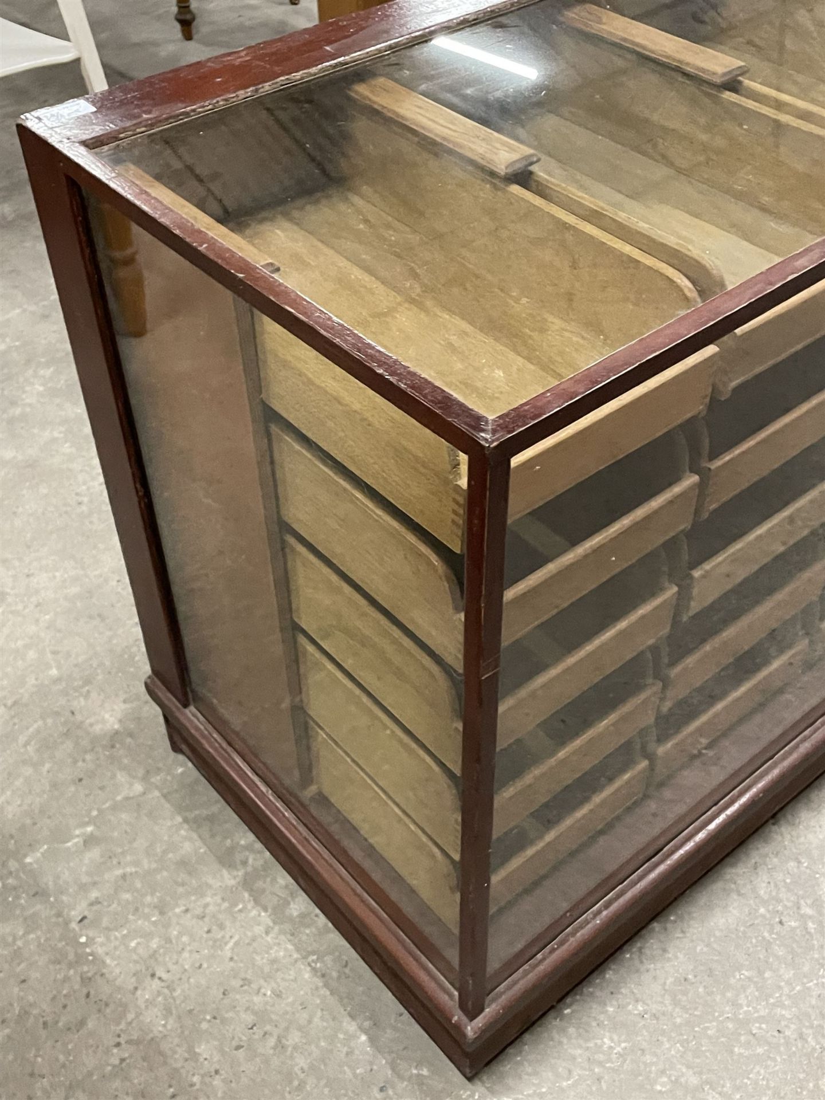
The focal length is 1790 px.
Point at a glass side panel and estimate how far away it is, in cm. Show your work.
Pixel: (305, 573)
Opposite edges: (107, 210), (454, 969)
Size in pixels = √((454 − 107)² + (969 − 210)²) = 835 px
Real size ≈ 82.0 cm
Distance = focal length × real size / size in pixels = 1790 × 82.0 / 835 = 175.8 cm
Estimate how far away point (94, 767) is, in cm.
230.7
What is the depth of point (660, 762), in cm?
196.7
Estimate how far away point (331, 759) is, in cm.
195.2
